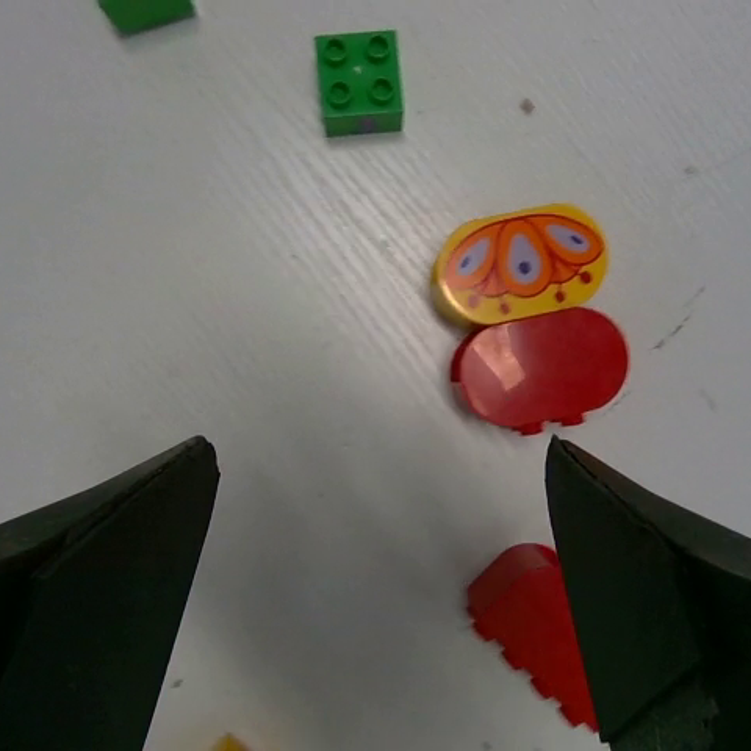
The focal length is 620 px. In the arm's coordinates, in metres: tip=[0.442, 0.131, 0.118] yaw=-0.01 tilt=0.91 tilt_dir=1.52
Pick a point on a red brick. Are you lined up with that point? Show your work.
Red brick: pixel (531, 626)
Spot straight below the gripper: (375, 429)
Error right in the picture ≈ 0.058 m
Error up in the picture ≈ -0.070 m
Picture right, in the arm's axes = (cos(yaw), sin(yaw)) = (cos(-0.01), sin(-0.01)) = (1.000, -0.010)
Picture up, in the arm's axes = (-sin(yaw), cos(yaw)) = (0.010, 1.000)
Move = error right × picture right + error up × picture up = 0.058 × (1.000, -0.010) + (-0.070) × (0.010, 1.000) = (0.057, -0.071) m
Goal = tip + move = (0.442, 0.131) + (0.057, -0.071) = (0.499, 0.060) m
Length of the move = √(0.057² + (-0.071)²) = 0.091 m
Lined up (within 0.02 m)? 0.091 ≥ 0.02, so no
